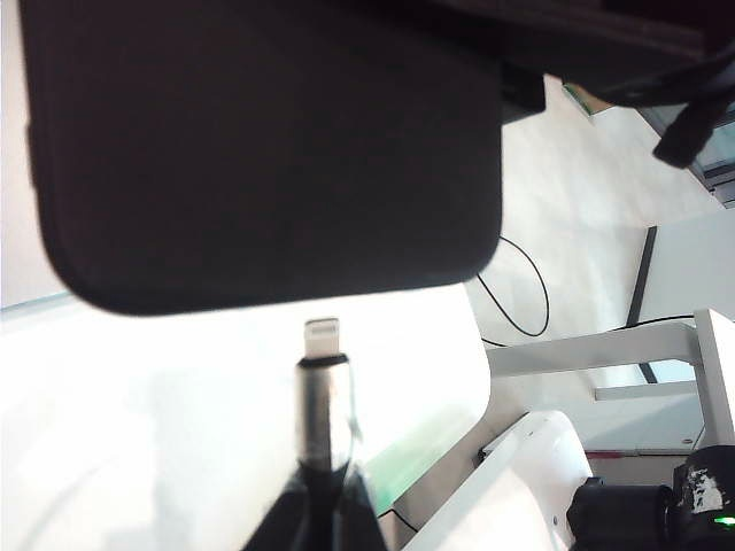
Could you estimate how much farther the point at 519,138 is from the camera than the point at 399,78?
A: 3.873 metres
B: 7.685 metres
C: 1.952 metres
C

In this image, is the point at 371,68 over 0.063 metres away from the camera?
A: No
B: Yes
B

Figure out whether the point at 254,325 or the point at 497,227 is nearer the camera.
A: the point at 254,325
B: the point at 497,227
B

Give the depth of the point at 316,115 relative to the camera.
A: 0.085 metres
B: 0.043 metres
A

